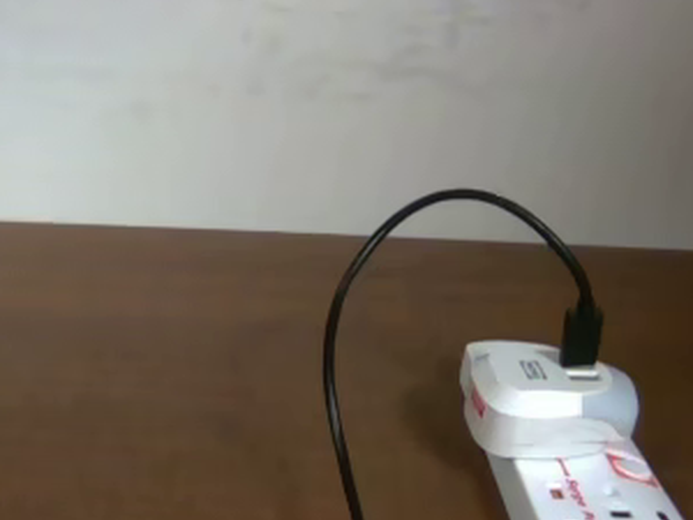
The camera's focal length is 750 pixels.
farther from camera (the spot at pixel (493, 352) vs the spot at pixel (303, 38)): the spot at pixel (303, 38)
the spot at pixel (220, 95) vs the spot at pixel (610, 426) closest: the spot at pixel (610, 426)
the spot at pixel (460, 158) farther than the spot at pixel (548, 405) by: 27.3 cm
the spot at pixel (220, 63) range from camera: 57.0 cm
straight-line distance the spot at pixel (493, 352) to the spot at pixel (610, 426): 5.9 cm
